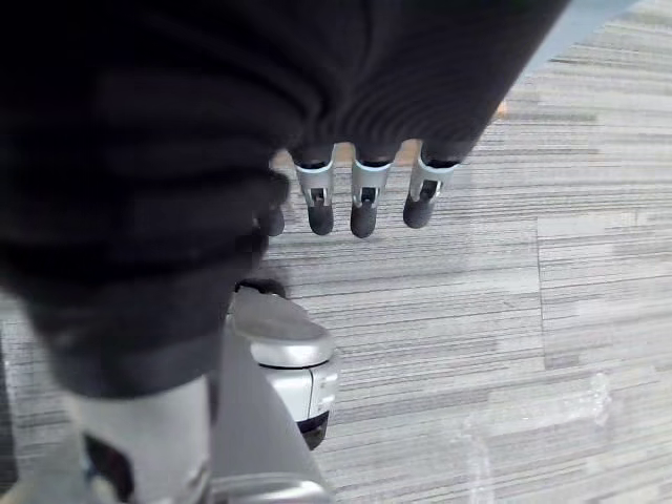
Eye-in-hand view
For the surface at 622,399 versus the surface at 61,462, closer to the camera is the surface at 61,462.
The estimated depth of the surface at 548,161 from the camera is 59.3 centimetres.
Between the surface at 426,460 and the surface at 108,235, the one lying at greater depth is the surface at 426,460.
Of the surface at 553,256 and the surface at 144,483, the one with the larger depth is the surface at 553,256.
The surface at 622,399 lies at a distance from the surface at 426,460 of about 40.4 centimetres.
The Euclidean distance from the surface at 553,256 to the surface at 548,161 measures 17.1 centimetres.
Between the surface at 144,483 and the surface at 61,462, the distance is 4.9 centimetres.
